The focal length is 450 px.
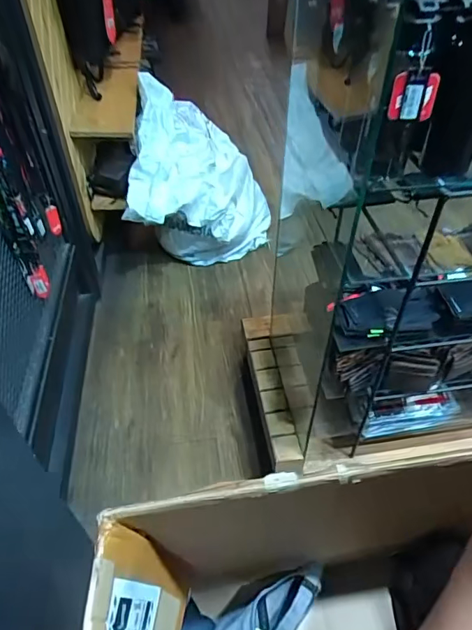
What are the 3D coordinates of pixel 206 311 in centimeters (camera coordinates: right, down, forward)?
(-12.1, -1.6, 185.4)

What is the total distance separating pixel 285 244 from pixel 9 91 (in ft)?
4.012

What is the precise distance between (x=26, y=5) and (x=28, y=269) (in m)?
0.871

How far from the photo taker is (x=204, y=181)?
5.895 ft

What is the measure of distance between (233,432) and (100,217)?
3.484 feet

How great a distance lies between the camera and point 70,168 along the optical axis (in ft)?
5.225

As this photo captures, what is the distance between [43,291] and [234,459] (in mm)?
721

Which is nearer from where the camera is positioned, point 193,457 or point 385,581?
point 385,581

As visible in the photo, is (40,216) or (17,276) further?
(40,216)

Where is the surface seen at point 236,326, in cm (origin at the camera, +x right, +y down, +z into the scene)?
(0.1, 4.4, 171.6)

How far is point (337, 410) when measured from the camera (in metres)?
1.200

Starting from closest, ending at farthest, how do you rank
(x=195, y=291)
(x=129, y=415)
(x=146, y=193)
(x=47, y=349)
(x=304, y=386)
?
(x=47, y=349) < (x=304, y=386) < (x=129, y=415) < (x=146, y=193) < (x=195, y=291)

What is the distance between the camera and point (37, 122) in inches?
50.15

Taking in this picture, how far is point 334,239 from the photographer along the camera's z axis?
1166 mm

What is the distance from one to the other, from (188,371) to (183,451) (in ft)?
0.950

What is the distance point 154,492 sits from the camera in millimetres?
1276

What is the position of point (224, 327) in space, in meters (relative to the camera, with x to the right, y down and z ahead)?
(-0.043, 0.046, 1.708)

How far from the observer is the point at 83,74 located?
1.877 m

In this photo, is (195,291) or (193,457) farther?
(195,291)

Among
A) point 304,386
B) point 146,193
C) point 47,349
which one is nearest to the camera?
point 47,349

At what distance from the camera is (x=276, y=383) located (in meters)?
1.325

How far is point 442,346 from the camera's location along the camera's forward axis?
1.001 metres

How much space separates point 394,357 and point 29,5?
147.4 cm
